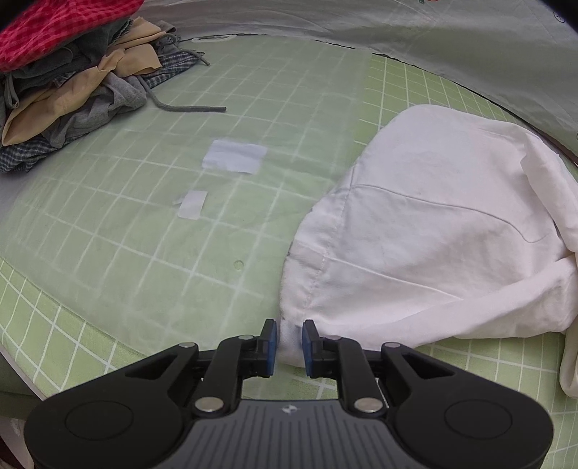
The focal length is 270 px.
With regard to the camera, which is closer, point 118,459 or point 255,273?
point 118,459

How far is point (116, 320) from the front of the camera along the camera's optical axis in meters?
0.177

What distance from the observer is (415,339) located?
5.75 inches

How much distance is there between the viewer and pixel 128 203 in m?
0.221

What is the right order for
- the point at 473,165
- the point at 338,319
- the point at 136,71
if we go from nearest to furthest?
the point at 338,319
the point at 473,165
the point at 136,71

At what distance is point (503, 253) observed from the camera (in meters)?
0.150

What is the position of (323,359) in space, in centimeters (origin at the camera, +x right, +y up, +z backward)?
(1.3, -3.5, -9.5)

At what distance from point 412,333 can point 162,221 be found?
210 millimetres

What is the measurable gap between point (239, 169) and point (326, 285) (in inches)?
5.71

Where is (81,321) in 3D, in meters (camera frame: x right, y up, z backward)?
(-0.175, -0.048, -0.175)

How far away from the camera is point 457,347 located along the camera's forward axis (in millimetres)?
178

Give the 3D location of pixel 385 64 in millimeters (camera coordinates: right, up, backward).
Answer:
(173, 360, -364)

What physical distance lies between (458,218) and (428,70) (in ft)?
1.440

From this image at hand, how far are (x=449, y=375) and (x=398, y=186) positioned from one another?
0.456 feet

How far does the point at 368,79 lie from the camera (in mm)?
329

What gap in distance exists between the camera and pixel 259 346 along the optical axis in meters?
0.103

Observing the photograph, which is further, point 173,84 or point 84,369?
point 173,84

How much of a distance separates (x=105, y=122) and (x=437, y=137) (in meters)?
0.405

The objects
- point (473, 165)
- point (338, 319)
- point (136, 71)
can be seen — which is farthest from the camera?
point (136, 71)

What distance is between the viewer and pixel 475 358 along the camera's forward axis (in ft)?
0.572

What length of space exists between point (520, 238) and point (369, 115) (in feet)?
0.746

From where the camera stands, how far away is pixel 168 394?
0.203ft
